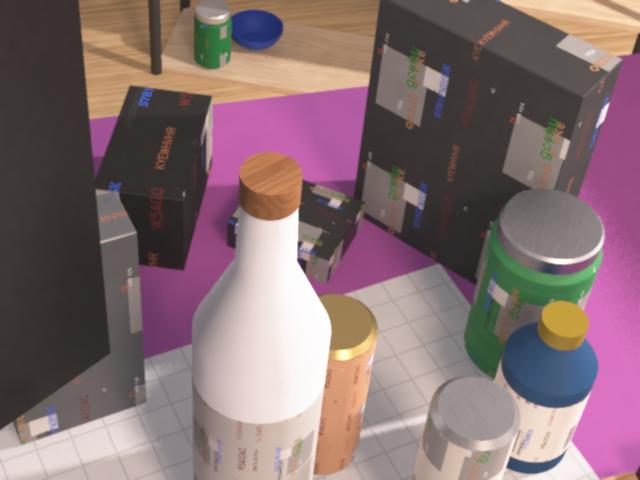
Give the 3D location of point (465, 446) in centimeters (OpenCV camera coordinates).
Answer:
(8.2, 11.7, 64.7)

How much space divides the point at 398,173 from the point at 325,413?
9.62 inches

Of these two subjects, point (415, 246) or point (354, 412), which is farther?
point (415, 246)

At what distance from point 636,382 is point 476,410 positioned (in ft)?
0.80

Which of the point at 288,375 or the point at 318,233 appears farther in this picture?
the point at 318,233

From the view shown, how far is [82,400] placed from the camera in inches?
30.45

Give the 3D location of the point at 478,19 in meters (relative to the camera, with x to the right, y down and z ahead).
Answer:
(0.110, -0.153, 0.795)

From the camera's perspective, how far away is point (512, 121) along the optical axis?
0.79 m

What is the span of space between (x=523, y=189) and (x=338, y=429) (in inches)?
8.82

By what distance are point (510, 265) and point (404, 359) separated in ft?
0.43

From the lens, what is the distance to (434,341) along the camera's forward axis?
86.9cm

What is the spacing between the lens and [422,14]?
31.27 inches

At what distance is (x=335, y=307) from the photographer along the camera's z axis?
2.322 feet

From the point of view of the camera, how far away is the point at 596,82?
2.477 ft

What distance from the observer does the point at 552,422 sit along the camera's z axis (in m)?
0.75

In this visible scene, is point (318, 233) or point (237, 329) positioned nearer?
point (237, 329)

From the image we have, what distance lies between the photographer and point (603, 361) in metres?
0.87
